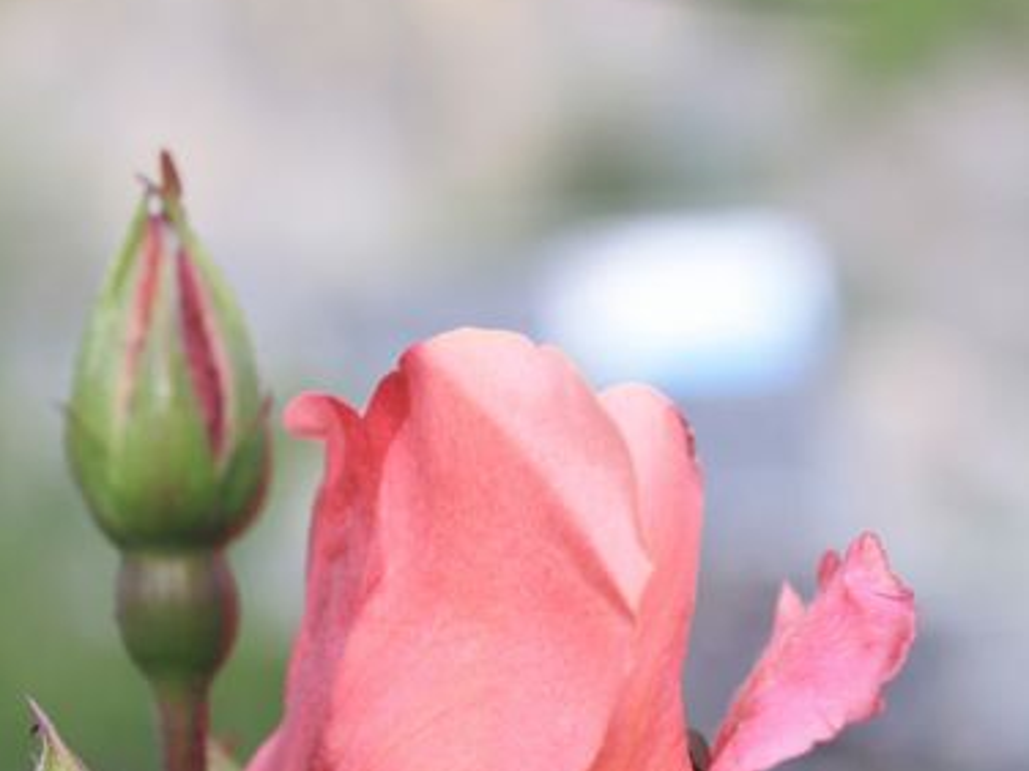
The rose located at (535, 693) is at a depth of 0.326 metres.
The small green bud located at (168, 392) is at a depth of 0.289 metres.
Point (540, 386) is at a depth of 0.326 metres.
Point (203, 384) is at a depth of 0.289 metres.
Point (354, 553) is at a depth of 0.329 metres.
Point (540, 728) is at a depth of 0.326 metres.
